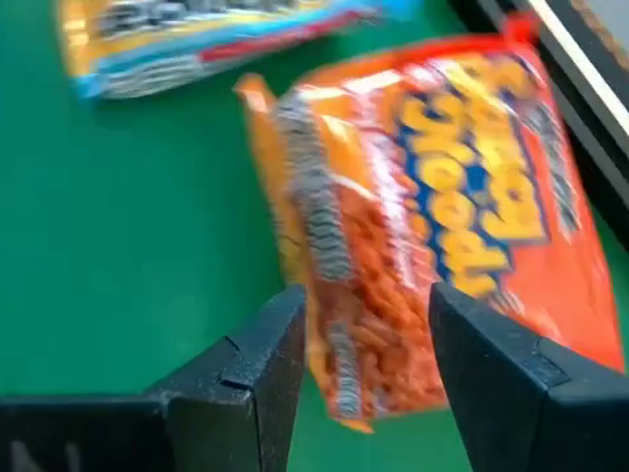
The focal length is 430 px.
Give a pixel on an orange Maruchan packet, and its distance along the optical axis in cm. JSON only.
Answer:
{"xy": [447, 197], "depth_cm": 14.1}

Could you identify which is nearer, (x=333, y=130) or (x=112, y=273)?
(x=333, y=130)

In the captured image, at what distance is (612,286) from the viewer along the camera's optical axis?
17.5 cm

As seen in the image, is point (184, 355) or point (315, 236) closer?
point (315, 236)

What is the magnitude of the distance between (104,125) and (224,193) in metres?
0.06

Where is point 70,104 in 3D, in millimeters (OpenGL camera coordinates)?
(-106, 57, -190)

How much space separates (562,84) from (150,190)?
0.18 meters

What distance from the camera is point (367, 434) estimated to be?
0.17 m

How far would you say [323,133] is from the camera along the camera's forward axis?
14.5 cm

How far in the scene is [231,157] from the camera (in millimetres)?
185

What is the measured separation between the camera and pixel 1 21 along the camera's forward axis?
195 mm

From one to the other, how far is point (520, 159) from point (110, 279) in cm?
16.6

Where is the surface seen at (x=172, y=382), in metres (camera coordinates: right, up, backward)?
(-0.020, -0.021, -0.062)

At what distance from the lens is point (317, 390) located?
174 mm

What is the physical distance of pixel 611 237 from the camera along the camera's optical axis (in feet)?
0.58

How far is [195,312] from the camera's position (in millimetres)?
179

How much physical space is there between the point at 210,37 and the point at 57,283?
0.387 ft
